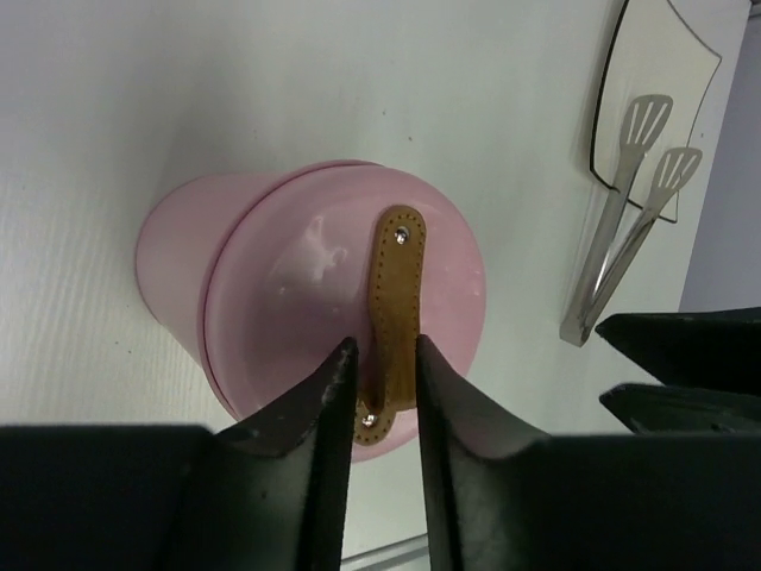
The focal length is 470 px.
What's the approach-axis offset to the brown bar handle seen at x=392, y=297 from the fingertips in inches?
0.6 inches.
